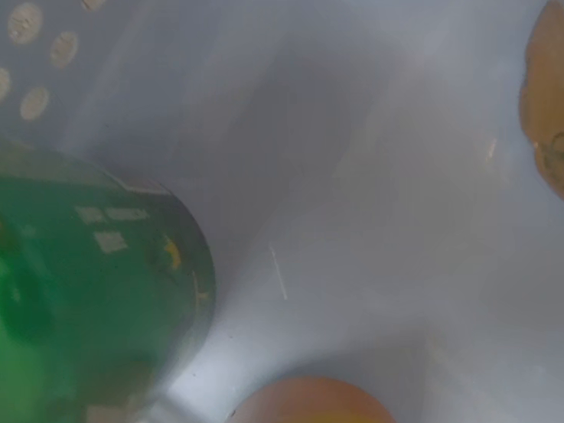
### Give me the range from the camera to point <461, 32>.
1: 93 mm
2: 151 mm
2

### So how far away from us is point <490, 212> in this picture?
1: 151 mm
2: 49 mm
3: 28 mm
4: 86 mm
1

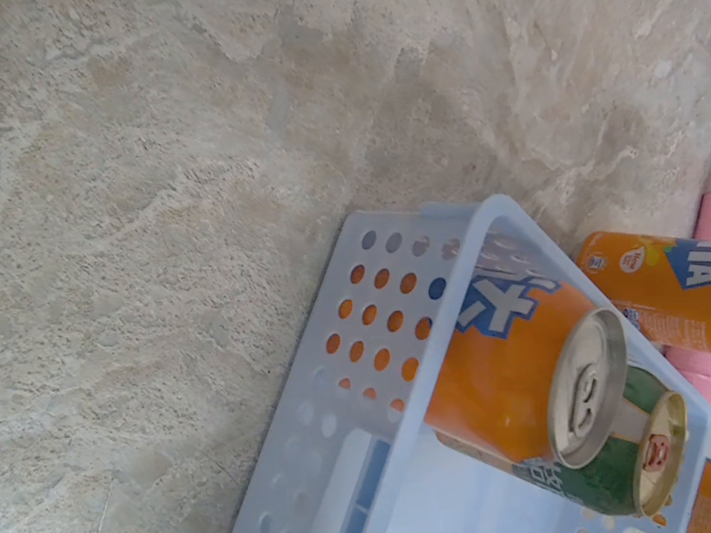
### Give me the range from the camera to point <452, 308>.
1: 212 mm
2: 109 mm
1

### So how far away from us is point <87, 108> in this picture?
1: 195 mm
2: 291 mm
1

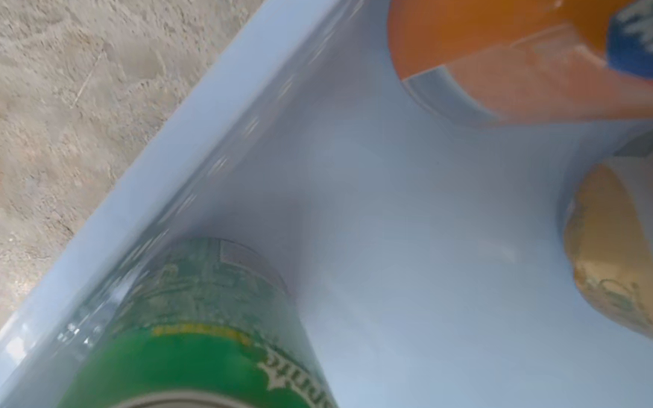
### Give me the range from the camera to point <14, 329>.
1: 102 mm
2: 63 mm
1

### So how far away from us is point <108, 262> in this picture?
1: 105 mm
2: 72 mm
1

